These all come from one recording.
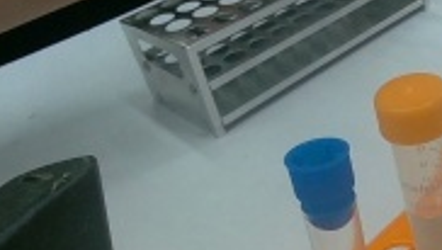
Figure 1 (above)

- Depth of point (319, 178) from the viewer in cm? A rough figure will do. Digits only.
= 12
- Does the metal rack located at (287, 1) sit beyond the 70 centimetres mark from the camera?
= No.
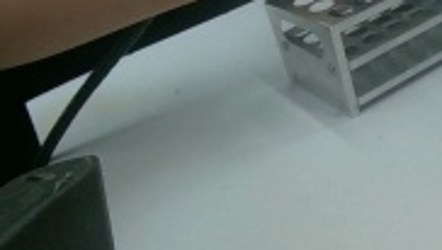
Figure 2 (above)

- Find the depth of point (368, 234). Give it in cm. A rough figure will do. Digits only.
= 28
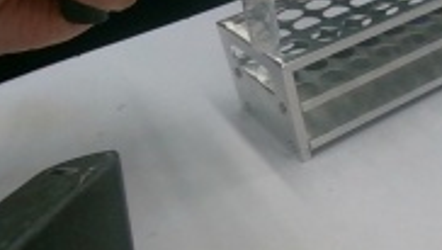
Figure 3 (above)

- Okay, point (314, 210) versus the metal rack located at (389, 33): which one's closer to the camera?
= point (314, 210)
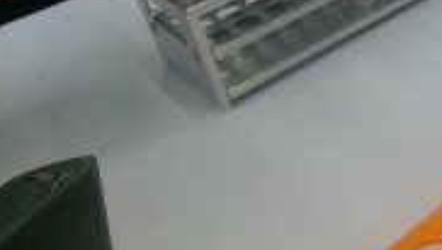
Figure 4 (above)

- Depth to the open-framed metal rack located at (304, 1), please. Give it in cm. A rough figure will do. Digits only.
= 35
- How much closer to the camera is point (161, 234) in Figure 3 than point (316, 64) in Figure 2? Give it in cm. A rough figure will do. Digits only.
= 7
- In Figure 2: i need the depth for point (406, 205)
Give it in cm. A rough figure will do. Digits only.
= 29
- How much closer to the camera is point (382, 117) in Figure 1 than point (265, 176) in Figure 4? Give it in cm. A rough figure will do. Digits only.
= 15
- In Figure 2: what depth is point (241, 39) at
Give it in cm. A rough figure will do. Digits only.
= 58
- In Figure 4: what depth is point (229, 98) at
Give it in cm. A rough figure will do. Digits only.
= 35
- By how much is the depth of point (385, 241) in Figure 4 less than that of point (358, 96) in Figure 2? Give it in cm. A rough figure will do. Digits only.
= 15
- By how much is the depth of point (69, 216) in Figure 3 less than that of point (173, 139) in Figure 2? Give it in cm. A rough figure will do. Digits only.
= 37
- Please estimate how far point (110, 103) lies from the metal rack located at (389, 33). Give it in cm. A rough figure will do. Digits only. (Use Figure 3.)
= 26
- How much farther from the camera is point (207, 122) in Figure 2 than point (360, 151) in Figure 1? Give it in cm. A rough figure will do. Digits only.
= 12
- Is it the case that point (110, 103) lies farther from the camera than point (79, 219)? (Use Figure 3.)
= Yes.
